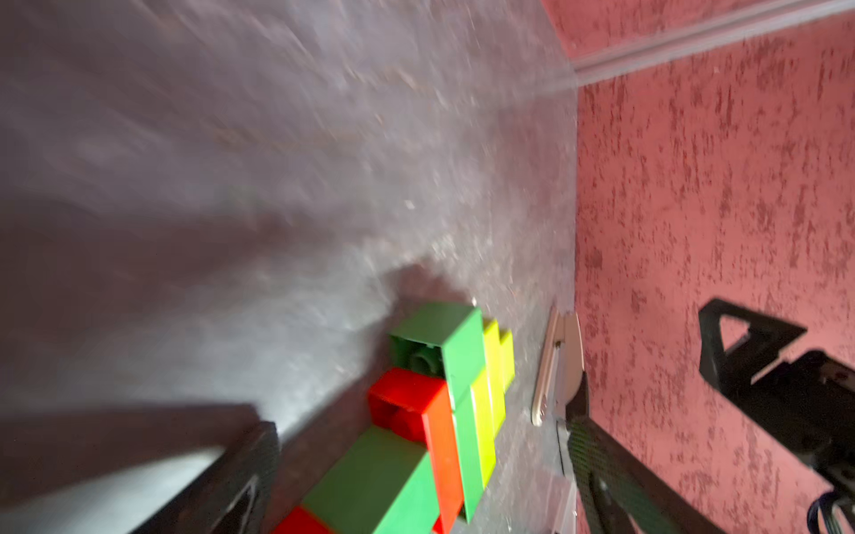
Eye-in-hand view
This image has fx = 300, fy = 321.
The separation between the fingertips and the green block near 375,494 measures 1.2 inches.
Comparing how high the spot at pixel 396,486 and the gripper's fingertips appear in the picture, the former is lower.
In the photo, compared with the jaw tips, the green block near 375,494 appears lower.
